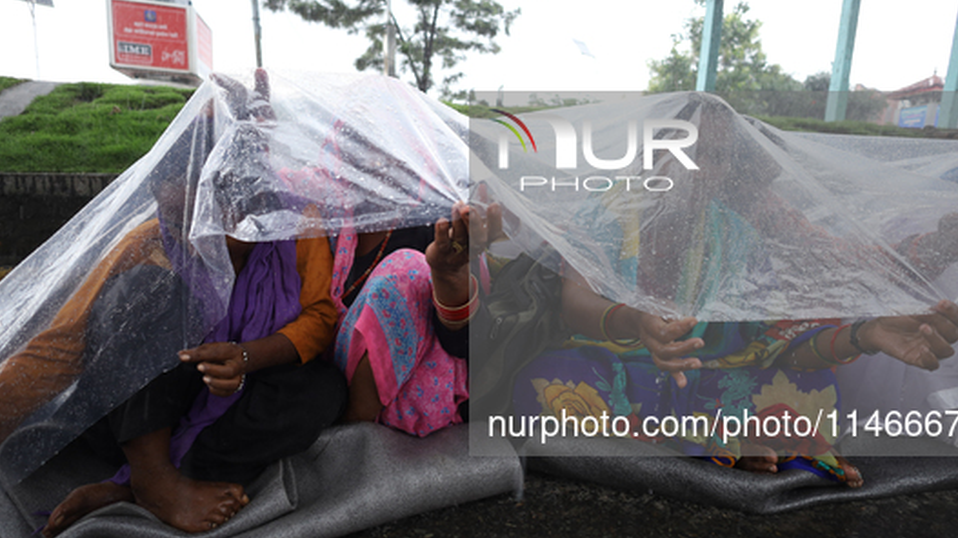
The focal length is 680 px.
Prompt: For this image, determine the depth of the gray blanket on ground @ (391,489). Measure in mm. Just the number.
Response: 1225

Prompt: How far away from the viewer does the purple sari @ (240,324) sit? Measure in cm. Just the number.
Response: 124.6

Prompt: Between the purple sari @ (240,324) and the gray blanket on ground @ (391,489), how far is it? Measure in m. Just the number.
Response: 0.408

